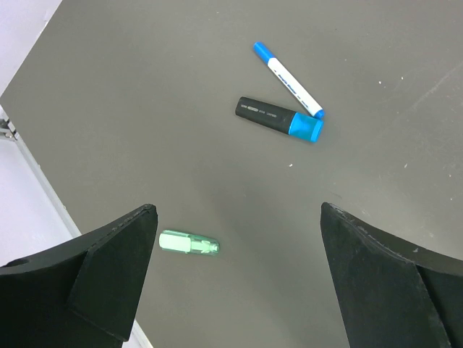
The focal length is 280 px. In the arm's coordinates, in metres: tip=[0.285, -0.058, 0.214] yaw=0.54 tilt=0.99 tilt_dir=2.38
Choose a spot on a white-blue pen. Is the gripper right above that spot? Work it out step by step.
White-blue pen: pixel (285, 76)
Spot straight below the gripper: (302, 201)
Gap right in the picture ≈ -0.015 m
Gap up in the picture ≈ 0.146 m
Picture right, in the arm's axes = (cos(yaw), sin(yaw)) = (cos(0.54), sin(0.54)) = (0.858, 0.514)
Picture up, in the arm's axes = (-sin(yaw), cos(yaw)) = (-0.514, 0.858)
Move = gap right × picture right + gap up × picture up = -0.015 × (0.858, 0.514) + 0.146 × (-0.514, 0.858) = (-0.088, 0.118) m
Target = tip + move = (0.285, -0.058) + (-0.088, 0.118) = (0.197, 0.060) m
Distance to move = √((-0.088)² + 0.118²) = 0.147 m
Lined up (within 0.02 m)? 0.147 ≥ 0.02, so no
